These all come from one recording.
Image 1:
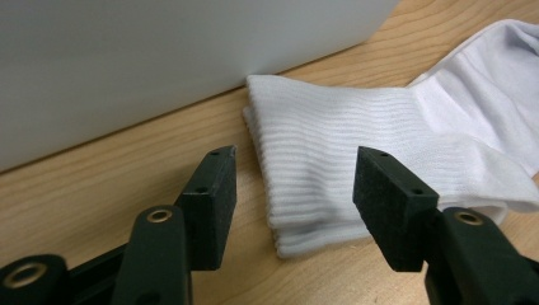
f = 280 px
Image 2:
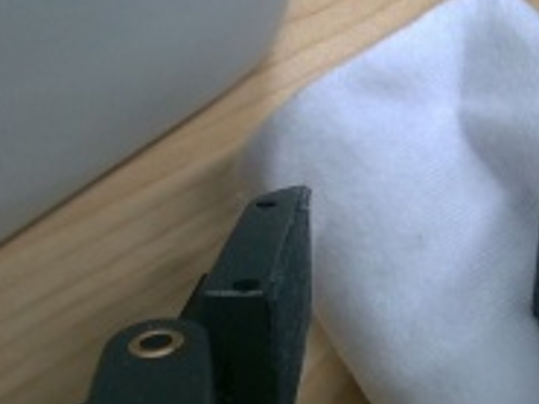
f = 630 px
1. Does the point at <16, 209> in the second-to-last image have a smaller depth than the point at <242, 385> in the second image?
No.
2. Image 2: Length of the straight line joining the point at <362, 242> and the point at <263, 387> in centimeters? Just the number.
4.1
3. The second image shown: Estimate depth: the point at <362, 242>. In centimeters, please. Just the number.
10.7
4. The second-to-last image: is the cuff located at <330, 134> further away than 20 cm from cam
No.
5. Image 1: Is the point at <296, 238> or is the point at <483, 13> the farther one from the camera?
point at <483, 13>
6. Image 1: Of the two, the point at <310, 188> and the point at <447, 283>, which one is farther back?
point at <310, 188>
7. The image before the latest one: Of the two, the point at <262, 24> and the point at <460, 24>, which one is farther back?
point at <460, 24>
